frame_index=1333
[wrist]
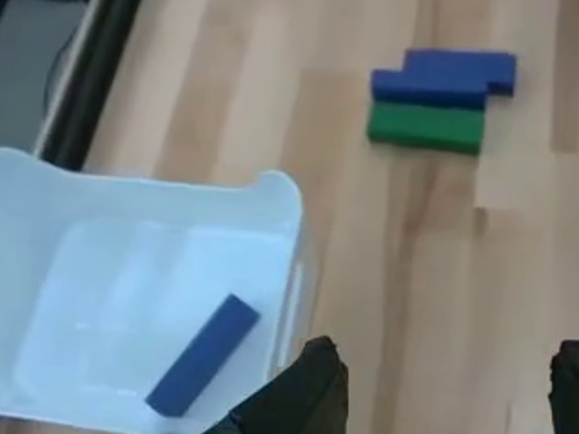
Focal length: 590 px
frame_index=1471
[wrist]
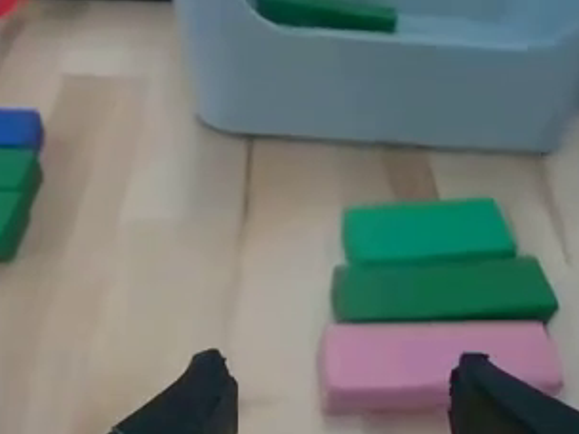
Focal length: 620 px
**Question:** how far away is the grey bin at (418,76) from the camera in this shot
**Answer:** Maybe 0.260 m.

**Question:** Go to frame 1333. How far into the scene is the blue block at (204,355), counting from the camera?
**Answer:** Depth: 0.338 m.

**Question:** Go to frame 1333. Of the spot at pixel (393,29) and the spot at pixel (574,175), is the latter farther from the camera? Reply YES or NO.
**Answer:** NO.

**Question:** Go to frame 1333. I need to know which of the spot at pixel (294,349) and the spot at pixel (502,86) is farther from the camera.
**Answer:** The spot at pixel (502,86) is the more distant one.

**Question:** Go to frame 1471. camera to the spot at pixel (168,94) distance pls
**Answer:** Around 0.313 m.

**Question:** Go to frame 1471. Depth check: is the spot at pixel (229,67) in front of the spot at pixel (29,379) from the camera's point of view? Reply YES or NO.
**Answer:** NO.

